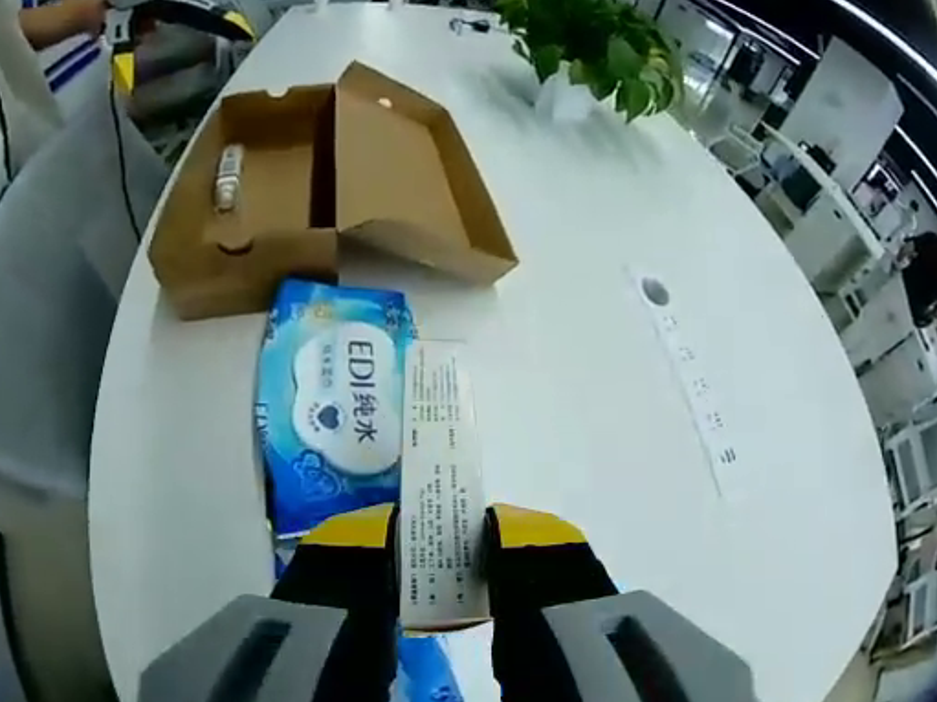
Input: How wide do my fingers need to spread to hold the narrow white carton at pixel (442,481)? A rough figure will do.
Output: 27 mm
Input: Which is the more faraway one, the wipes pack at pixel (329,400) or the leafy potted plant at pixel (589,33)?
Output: the leafy potted plant
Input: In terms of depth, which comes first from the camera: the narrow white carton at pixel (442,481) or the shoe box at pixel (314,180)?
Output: the narrow white carton
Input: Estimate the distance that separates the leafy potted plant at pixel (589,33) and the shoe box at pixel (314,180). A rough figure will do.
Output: 493 mm
